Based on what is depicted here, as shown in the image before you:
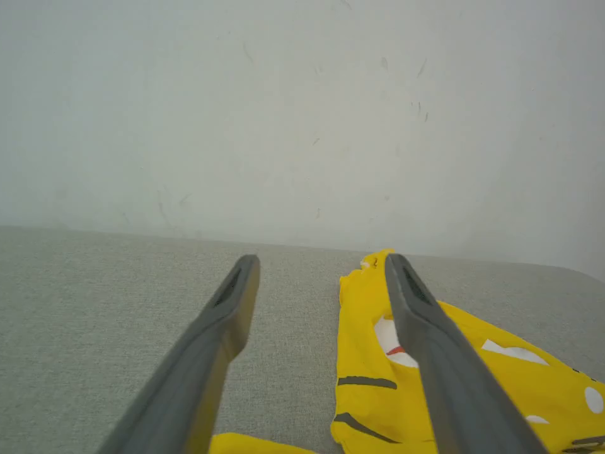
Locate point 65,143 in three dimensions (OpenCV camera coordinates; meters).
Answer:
(-0.340, -0.120, 0.474)

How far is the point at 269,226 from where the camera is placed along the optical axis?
569 mm

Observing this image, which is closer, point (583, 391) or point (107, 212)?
point (583, 391)

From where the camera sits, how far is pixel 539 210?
0.619m

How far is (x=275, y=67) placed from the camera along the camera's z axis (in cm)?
45.7

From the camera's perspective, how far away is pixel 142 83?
0.450 m

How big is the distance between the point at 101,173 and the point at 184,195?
0.397ft

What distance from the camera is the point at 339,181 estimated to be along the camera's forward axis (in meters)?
0.545

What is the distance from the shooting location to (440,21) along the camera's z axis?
17.65 inches

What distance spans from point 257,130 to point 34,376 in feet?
1.289

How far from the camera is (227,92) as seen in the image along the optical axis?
18.33 inches

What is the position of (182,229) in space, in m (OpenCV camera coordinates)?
(-0.205, 0.006, 0.555)

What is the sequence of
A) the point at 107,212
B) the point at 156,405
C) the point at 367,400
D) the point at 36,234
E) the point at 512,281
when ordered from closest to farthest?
the point at 156,405, the point at 367,400, the point at 36,234, the point at 512,281, the point at 107,212

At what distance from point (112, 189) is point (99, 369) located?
370 millimetres

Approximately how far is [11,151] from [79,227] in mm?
138

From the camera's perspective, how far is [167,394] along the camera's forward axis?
6.0cm

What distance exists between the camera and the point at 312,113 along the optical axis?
1.608ft

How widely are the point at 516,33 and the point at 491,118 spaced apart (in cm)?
13.2

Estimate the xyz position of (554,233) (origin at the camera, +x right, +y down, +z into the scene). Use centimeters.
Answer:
(58.6, 1.4, 65.4)

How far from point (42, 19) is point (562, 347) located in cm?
73.0

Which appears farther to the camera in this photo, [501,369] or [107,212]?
[107,212]

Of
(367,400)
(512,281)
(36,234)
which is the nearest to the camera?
(367,400)

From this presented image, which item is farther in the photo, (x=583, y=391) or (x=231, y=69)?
(x=231, y=69)
